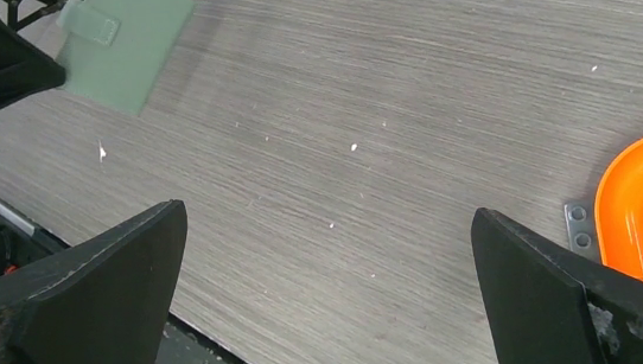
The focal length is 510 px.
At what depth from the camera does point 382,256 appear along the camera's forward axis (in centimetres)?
37.3

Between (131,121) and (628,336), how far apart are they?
502 millimetres

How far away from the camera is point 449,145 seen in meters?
0.36

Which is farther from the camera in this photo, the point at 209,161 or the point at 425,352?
the point at 209,161

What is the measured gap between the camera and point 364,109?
39.3 centimetres

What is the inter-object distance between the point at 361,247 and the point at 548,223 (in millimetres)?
131

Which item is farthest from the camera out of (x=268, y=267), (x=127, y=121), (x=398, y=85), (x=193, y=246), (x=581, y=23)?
(x=127, y=121)

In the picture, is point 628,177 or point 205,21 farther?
point 205,21

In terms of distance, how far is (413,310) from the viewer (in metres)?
0.36

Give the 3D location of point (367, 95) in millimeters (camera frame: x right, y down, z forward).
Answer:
(35, -67, 393)

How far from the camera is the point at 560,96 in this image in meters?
0.33

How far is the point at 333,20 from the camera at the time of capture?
0.41m

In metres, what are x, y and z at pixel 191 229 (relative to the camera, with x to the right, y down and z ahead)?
(-0.114, 0.041, 0.457)

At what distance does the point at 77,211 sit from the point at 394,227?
0.34 meters

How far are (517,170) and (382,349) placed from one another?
15.6 centimetres

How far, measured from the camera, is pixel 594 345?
0.257 feet

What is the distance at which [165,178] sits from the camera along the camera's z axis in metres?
0.48

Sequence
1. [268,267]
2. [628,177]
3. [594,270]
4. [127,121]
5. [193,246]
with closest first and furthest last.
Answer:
[594,270]
[628,177]
[268,267]
[193,246]
[127,121]

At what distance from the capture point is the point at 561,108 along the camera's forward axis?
328mm

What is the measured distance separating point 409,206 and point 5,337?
0.32 m

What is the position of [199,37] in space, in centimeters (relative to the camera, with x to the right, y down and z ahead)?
(-11.4, -13.7, 47.9)

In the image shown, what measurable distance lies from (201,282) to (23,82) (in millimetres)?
211

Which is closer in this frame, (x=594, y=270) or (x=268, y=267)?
(x=594, y=270)
